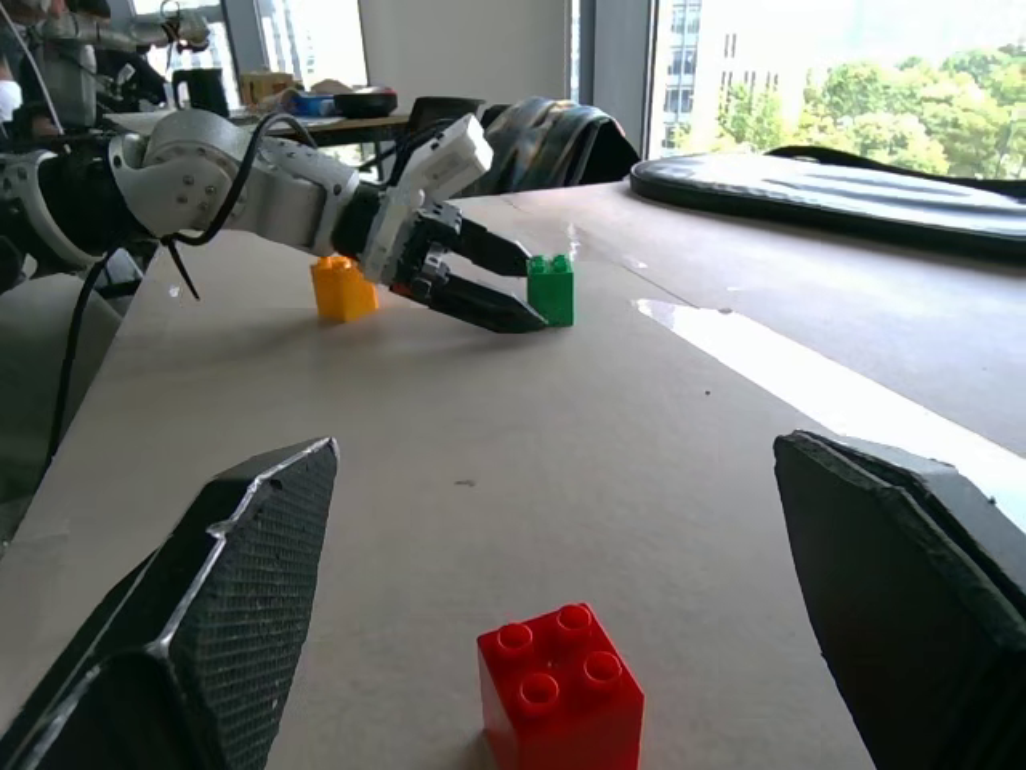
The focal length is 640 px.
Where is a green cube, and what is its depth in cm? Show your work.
Position in the image: (550, 276)
Opposite edges: (550, 260), (550, 324)
Apparent span = 324 - 260 = 64 px
Real span: about 4.2 cm
Depth = focal length * real span / apparent span = 640 * 4.2 / 64 = 42.0 cm
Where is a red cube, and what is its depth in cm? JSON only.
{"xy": [561, 697], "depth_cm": 14.2}
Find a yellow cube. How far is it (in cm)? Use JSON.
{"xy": [343, 292], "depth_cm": 43.5}
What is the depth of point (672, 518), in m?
0.245
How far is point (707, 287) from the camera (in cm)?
47.5
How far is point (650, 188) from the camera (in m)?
0.758
